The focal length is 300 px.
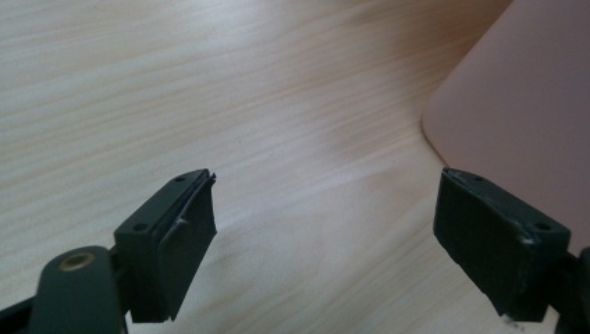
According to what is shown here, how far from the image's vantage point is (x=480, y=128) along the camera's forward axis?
0.468 ft

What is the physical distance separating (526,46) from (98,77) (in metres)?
0.20

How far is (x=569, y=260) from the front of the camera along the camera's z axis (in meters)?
0.06

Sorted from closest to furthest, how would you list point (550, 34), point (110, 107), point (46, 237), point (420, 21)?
point (550, 34) < point (46, 237) < point (110, 107) < point (420, 21)

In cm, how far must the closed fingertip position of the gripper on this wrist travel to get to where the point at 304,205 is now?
3.8

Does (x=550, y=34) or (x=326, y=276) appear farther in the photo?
(x=326, y=276)

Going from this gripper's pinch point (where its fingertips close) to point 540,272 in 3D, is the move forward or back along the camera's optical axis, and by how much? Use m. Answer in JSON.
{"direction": "back", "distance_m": 0.051}

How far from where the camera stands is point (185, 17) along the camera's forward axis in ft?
0.60

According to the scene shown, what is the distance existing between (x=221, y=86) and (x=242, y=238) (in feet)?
0.28

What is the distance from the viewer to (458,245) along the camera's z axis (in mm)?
84

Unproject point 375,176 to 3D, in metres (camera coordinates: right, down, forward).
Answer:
(0.043, 0.005, 0.162)

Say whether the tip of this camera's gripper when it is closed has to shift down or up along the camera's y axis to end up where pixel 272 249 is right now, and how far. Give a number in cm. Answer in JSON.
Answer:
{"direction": "down", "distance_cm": 3.1}

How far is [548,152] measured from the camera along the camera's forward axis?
0.12 meters

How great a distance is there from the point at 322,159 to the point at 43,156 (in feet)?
0.43

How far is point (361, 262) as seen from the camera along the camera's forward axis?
5.65 inches

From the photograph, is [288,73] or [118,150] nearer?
[118,150]

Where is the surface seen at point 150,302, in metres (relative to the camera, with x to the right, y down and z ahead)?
(-0.031, 0.029, 0.065)

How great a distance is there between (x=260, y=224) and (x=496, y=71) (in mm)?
123

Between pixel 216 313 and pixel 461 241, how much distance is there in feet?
0.32

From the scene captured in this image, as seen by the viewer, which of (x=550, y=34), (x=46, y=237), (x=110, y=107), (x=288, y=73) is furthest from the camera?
(x=288, y=73)

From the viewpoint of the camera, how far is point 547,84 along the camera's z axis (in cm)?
11.2

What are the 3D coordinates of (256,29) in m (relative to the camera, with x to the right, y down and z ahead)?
(-0.024, -0.086, 0.188)

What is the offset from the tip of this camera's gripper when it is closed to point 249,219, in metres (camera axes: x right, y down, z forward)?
(-0.031, 0.017, 0.029)

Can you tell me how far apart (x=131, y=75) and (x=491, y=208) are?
173mm

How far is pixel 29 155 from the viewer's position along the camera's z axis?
0.14m

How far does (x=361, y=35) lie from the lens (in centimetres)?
20.0

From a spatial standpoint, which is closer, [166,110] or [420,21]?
[166,110]
